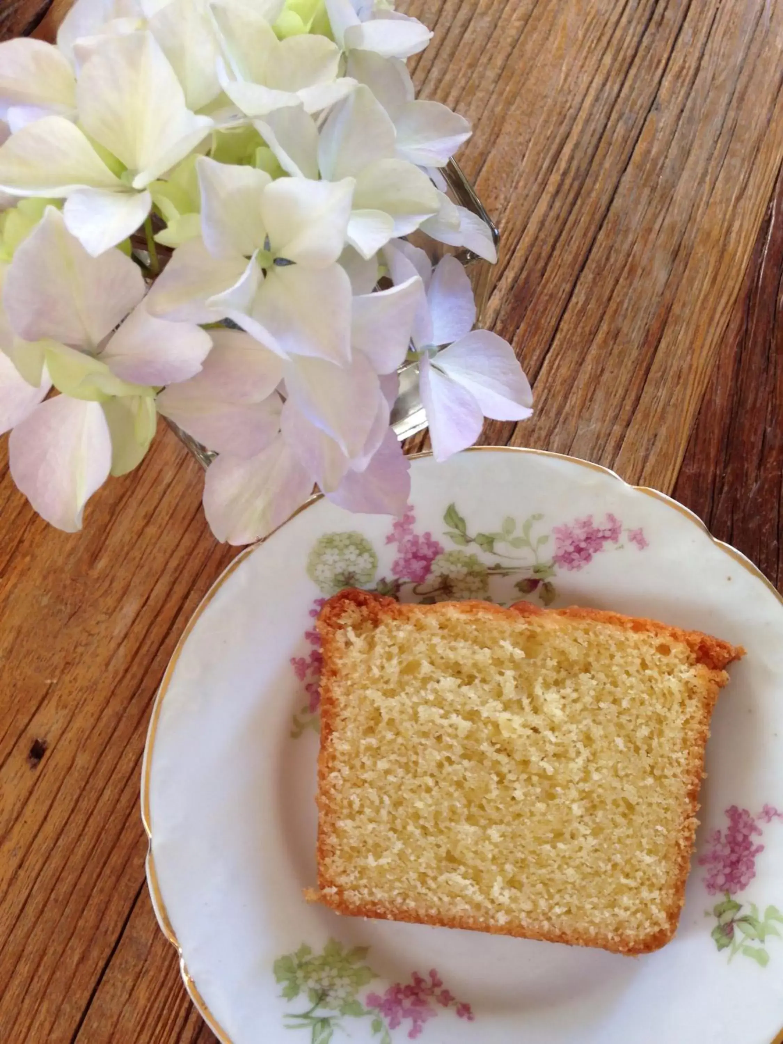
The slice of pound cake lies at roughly 317 mm from the camera.
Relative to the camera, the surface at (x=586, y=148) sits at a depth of 343 mm.
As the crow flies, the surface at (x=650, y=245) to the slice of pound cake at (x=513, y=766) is 140 mm.
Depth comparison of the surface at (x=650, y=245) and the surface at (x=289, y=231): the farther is the surface at (x=650, y=245).
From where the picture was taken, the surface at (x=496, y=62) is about 342 mm away.
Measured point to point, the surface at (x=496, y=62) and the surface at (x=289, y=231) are 165 mm apart.
